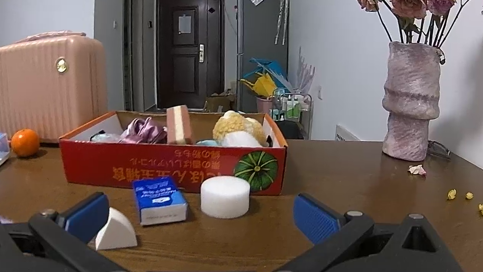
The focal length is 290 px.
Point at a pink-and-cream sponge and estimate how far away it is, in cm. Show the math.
Position in the image: (179, 125)
Endpoints: (166, 126), (190, 124)
Apparent size = sqrt((190 - 166)**2 + (126 - 124)**2) = 24 px
True size ~ 3.5 cm
Depth = focal length * true size / apparent size = 290 * 3.5 / 24 = 42.3 cm
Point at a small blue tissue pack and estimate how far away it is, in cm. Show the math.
Position in the image: (160, 200)
Endpoints: (136, 204), (183, 197)
Apparent size = sqrt((183 - 136)**2 + (204 - 197)**2) = 48 px
True size ~ 5.5 cm
Depth = focal length * true size / apparent size = 290 * 5.5 / 48 = 33.2 cm
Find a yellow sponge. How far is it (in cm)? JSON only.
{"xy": [238, 125], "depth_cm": 43.4}
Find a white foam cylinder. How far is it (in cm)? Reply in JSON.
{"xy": [225, 196], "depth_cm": 32.3}
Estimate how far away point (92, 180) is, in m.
0.401
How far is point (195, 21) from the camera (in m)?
4.665
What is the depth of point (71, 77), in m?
0.527
